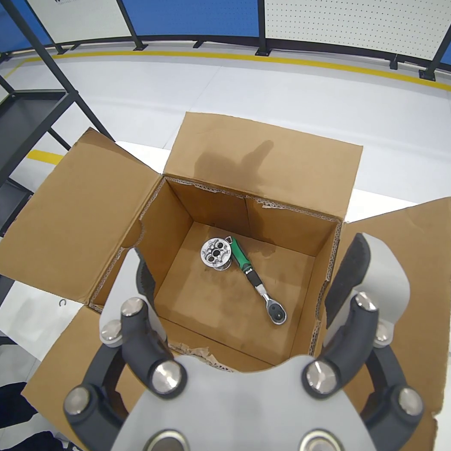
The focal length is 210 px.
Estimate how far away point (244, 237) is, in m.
0.460
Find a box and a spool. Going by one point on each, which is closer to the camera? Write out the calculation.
Box: at (272, 188), depth: about 30.9 cm
Spool: at (215, 254), depth: about 39.9 cm
Compare the depths: 30.9 < 39.9
Answer: box
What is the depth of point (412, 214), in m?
0.214
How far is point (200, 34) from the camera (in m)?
1.912
